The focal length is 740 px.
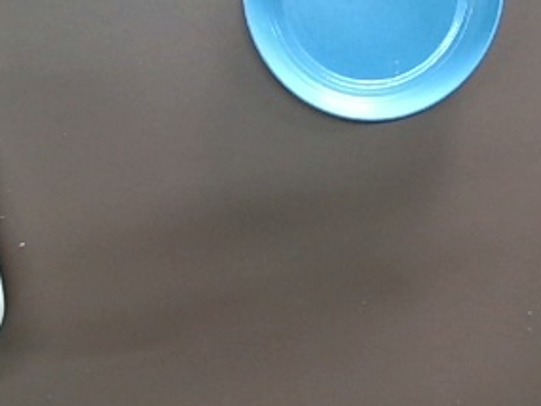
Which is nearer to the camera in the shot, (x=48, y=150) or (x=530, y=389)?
(x=48, y=150)

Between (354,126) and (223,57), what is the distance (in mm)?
119

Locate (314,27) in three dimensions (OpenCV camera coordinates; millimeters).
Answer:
(35, -137, 576)

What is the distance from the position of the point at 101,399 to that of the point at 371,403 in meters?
0.241

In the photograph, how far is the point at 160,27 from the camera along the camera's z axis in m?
0.580

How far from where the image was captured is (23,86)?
59.0 cm

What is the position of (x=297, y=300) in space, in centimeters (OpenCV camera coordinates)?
(2.4, 8.5, 63.6)

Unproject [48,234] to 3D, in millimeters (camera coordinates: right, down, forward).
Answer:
(-183, 26, 618)

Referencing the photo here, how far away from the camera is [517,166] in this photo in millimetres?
610

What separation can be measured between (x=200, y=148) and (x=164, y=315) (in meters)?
0.149

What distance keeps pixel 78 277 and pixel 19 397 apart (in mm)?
126

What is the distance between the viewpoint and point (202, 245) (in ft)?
2.043

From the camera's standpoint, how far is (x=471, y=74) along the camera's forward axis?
1.941ft

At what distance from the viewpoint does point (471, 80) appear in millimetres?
593

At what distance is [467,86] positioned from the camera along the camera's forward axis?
23.38 inches

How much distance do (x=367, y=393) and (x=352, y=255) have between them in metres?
0.133

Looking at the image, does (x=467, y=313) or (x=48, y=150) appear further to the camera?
(x=467, y=313)

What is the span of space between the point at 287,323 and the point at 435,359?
0.453 feet

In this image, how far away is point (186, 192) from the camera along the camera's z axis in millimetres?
612

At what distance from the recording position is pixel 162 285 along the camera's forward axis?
24.83 inches
